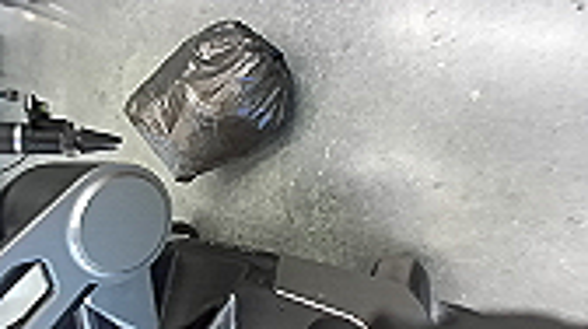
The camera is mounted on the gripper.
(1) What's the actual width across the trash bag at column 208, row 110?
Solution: 31.4 cm.
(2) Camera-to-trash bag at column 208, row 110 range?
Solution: 58.8 cm.
